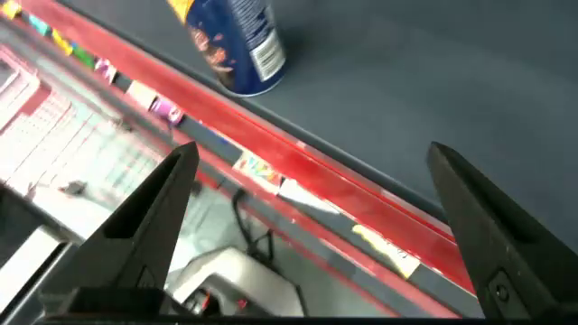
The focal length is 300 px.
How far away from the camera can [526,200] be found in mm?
184

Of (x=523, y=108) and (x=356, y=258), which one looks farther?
(x=356, y=258)

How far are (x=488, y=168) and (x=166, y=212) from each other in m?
0.199

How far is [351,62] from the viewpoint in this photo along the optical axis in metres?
0.249

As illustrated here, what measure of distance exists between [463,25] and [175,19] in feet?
0.904

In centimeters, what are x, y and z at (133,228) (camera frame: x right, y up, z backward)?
(-4.5, -1.9, -8.6)

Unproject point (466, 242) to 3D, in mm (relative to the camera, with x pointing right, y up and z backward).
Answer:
(58, -25, -96)

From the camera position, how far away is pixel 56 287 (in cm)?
6.6

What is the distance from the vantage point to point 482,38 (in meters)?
0.237

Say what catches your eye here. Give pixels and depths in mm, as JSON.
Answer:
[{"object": "red edge strip", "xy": [307, 171], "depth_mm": 231}]

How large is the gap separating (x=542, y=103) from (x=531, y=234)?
182mm

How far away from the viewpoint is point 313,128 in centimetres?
22.7

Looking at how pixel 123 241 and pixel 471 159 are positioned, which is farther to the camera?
pixel 471 159

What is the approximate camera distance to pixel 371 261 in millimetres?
588

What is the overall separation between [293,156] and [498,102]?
154 mm

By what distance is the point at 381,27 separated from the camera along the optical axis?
10.20 inches

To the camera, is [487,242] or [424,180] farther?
[424,180]

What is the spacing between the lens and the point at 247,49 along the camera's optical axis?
20.6 centimetres
